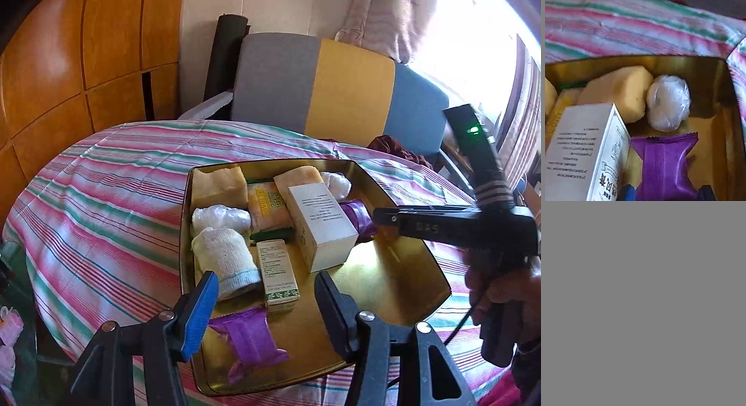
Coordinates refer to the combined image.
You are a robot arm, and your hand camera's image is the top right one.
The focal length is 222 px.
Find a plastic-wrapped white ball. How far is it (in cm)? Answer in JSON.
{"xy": [668, 108], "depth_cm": 19.7}
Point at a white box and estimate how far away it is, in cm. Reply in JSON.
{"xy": [582, 163], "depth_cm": 14.7}
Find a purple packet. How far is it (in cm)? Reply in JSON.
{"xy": [664, 172], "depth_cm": 16.1}
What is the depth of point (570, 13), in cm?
41.2
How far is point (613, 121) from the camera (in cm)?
17.4
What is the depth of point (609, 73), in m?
0.22
